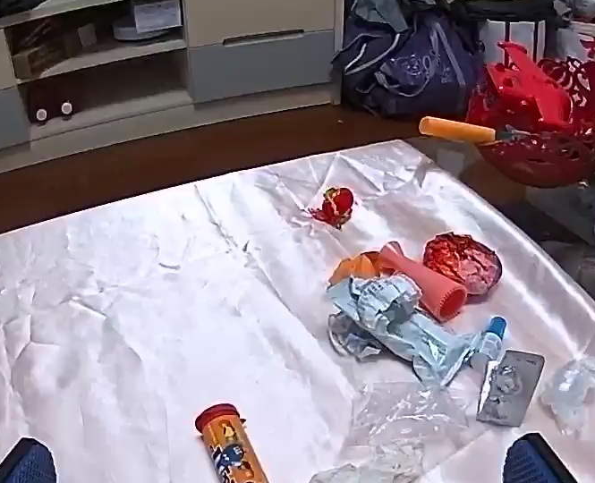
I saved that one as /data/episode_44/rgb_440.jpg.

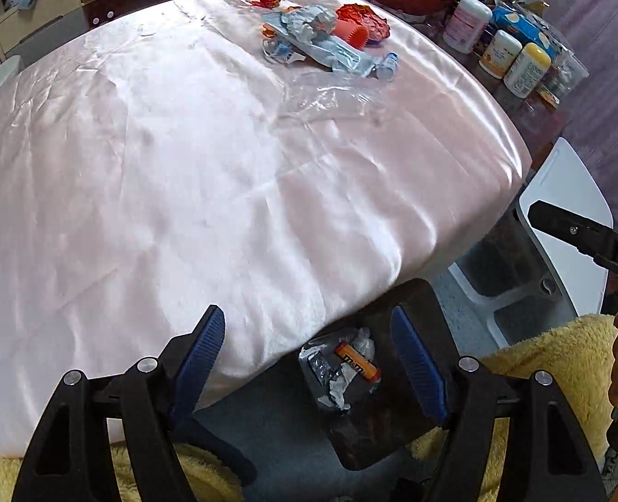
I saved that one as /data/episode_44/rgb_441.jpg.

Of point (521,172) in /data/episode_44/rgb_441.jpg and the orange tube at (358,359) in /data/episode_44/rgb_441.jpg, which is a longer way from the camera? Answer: I think the orange tube at (358,359) in /data/episode_44/rgb_441.jpg.
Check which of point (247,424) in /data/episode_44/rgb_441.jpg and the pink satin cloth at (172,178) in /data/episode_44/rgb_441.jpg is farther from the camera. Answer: Farther: point (247,424) in /data/episode_44/rgb_441.jpg
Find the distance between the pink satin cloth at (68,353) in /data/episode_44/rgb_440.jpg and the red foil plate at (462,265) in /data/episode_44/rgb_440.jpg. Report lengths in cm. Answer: Estimated: 35.5 centimetres.
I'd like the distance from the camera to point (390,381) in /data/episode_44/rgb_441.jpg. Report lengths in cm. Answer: About 48.2 centimetres from the camera.
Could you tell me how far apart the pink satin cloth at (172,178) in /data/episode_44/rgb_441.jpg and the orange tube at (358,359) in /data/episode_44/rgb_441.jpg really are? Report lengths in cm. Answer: approx 44.7 centimetres
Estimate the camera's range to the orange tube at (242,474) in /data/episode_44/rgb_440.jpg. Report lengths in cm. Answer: Maybe 32.6 centimetres.
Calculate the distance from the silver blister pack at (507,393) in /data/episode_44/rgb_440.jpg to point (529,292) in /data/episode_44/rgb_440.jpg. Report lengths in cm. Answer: approx 15.3 centimetres
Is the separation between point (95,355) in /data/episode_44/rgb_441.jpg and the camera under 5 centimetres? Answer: No.
